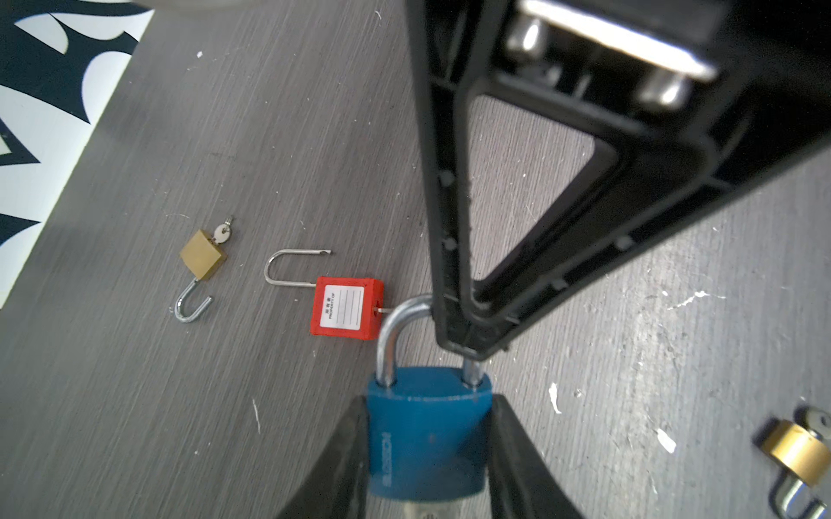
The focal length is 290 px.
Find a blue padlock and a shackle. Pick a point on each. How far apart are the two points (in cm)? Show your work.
Blue padlock: at (427, 405), depth ≈ 8.2 cm
Shackle: at (395, 323), depth ≈ 8.4 cm
Difference in the image plane ≈ 2.3 cm
Depth difference = 8.4 - 8.2 = 0.2 cm
Total distance = √(difference in the image plane² + depth difference²) = √(2.3² + 0.2²) = 2.3 cm
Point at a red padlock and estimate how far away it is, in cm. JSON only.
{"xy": [344, 307], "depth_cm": 20.2}
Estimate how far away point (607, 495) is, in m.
0.17
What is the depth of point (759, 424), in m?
0.16
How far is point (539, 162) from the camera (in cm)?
21.6
